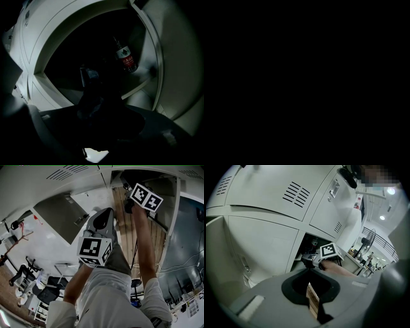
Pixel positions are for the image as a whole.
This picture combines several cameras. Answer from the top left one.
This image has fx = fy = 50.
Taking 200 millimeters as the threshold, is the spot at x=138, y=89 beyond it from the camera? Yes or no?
No
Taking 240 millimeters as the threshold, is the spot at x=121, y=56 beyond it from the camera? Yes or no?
No
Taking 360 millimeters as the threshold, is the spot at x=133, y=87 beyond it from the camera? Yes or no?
No
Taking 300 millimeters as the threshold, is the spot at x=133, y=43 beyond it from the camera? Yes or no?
No
